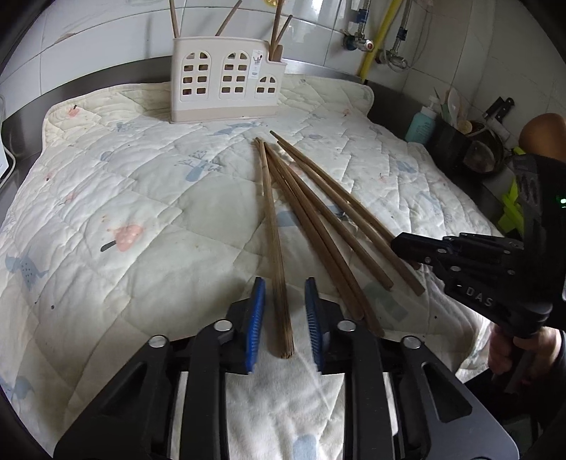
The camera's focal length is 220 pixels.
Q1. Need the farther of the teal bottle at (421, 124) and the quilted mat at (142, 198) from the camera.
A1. the teal bottle

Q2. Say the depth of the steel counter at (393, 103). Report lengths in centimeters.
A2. 54.2 cm

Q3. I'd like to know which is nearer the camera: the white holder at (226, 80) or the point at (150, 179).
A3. the point at (150, 179)

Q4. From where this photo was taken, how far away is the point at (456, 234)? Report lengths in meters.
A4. 0.220 m

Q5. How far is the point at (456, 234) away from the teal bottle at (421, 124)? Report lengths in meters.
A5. 0.387 m

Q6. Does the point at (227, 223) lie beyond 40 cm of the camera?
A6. no

